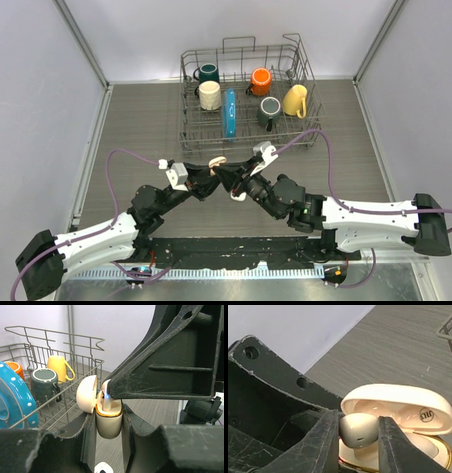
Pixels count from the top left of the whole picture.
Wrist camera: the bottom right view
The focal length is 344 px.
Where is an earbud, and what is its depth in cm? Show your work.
Location: (361, 427)
Edge pixels: (359, 413), (359, 448)
Size in pixels = 448 - 413 = 35 px
Actual size: about 1.5 cm
Depth = focal length * actual size / size in pixels = 344 * 1.5 / 35 = 14.7 cm
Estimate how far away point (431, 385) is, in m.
0.547
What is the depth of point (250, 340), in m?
0.188
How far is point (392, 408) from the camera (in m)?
0.158
